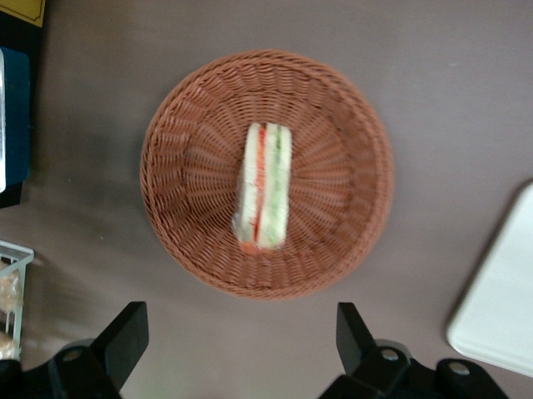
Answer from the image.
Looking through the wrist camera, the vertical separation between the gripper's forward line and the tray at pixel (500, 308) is 13.5 centimeters down.
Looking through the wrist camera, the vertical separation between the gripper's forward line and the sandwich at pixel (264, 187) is 3.9 centimeters up.
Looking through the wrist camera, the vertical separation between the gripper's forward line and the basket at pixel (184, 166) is 5.7 centimeters up.
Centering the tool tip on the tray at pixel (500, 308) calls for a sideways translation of 32.8 centimeters to the right.
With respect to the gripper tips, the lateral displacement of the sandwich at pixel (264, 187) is 0.9 centimeters to the right.
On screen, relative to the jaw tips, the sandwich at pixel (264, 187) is higher.
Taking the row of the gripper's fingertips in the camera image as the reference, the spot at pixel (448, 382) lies below it.
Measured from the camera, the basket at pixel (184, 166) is 42.5 centimeters away.
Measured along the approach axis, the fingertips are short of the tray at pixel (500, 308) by 25.2 centimeters.
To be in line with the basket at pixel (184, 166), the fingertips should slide 9.7 centimeters to the left.
